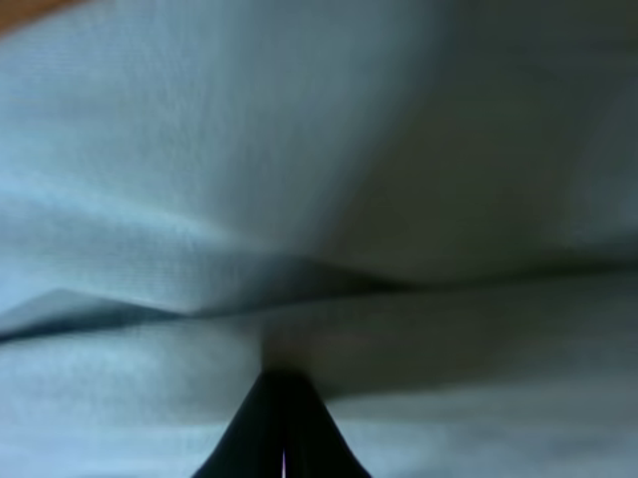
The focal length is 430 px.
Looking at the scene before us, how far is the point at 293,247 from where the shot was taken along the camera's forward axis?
91 mm

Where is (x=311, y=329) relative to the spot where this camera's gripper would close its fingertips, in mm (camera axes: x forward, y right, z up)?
(2, 7, 14)

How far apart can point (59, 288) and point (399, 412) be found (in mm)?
86

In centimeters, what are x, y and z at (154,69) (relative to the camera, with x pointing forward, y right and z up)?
(7.5, -3.0, 3.1)

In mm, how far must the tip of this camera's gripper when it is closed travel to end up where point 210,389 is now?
22

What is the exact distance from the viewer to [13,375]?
112 mm

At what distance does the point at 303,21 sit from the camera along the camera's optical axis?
7.0 cm

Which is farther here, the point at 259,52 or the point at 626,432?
the point at 626,432

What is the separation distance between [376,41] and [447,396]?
7.6 centimetres

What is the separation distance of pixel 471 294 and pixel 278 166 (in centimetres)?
4.6

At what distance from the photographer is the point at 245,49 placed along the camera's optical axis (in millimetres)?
73

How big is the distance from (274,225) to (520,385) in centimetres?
6.3

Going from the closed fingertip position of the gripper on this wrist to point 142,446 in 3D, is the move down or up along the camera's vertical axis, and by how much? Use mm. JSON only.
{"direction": "down", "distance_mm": 23}

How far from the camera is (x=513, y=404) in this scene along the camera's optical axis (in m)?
0.10

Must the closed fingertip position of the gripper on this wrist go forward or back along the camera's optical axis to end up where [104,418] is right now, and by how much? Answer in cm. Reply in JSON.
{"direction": "forward", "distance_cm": 1.8}

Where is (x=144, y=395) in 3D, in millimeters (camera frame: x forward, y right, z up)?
(108, -45, -40)

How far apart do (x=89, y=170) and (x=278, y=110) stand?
43mm

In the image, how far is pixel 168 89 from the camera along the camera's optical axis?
0.08m

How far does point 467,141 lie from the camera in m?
0.08

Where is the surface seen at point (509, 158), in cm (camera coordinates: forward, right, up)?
(7.8, 3.3, 1.4)

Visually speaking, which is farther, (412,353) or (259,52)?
(412,353)

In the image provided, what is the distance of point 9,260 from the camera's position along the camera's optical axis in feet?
0.32

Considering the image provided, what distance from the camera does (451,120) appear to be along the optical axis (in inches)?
2.97

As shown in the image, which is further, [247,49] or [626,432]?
[626,432]

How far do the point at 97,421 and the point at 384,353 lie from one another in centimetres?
8.1
